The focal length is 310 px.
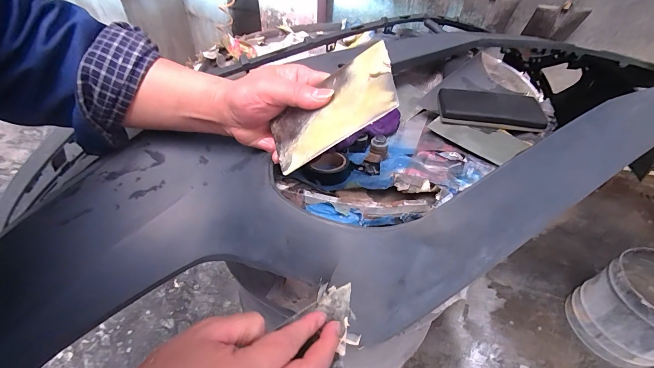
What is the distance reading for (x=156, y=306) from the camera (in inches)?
44.19

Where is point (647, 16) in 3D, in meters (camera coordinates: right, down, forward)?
(1.285, -0.670, 1.236)

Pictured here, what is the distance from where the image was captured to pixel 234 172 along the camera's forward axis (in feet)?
1.097

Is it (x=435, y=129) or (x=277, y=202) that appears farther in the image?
(x=435, y=129)

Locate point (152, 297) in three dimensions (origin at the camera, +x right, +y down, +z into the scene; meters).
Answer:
(-0.642, 0.415, 1.133)

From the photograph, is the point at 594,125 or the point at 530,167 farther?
the point at 594,125

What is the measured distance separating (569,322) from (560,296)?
102 mm

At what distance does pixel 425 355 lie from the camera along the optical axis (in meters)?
1.012

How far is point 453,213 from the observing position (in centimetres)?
28.7

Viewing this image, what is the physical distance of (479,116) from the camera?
1.331 ft

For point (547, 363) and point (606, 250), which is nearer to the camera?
point (547, 363)

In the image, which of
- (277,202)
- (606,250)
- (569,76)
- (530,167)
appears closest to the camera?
(277,202)

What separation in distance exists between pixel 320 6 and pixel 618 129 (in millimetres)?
1657

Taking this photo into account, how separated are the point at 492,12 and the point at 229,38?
1.295 m

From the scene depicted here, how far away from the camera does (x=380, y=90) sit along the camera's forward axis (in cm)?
23.7

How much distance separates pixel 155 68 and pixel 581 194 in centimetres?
50.8

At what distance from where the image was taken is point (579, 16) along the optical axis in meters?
1.278

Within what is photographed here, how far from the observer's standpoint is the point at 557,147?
0.371m

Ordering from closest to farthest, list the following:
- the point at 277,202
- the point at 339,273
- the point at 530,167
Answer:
the point at 339,273
the point at 277,202
the point at 530,167

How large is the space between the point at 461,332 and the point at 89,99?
119.8 cm

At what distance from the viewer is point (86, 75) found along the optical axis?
27.3cm

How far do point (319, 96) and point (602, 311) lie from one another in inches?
48.14

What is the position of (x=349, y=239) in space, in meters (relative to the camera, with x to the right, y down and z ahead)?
(0.019, 0.046, 0.257)
